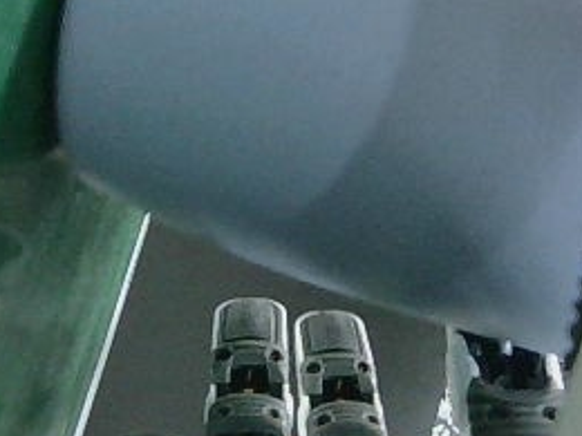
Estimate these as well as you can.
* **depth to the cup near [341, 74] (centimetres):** 12.4
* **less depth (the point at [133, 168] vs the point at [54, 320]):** point at [133, 168]
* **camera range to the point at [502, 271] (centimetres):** 12.9
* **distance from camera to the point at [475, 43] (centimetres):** 12.0
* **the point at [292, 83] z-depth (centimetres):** 12.6
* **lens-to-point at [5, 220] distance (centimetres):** 13.9
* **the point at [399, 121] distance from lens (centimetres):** 12.3
